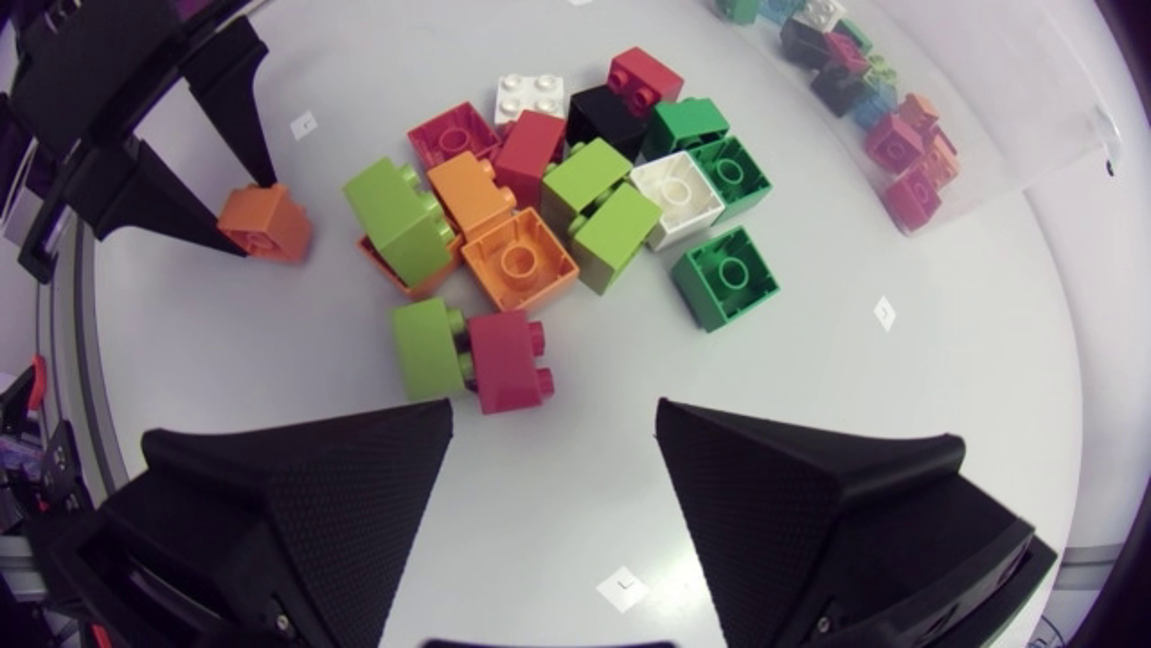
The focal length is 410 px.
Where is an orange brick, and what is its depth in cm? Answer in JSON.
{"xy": [522, 263], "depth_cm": 15.8}
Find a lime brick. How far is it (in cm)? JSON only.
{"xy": [428, 324], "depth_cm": 12.9}
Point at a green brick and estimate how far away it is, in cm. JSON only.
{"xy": [722, 276], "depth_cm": 15.0}
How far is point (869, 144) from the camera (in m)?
0.185
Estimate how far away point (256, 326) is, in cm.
15.4
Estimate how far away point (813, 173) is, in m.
0.198
